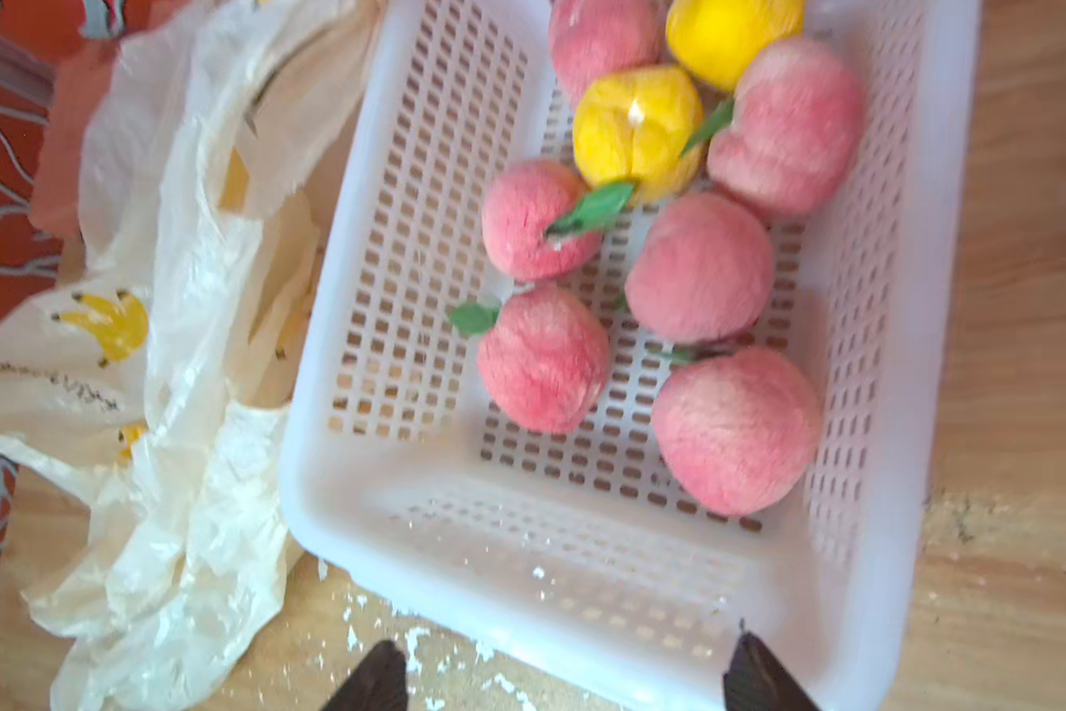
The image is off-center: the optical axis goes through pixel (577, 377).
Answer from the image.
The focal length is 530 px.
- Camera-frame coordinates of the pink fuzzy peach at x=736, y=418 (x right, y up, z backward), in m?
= (0.065, -0.019, -0.208)
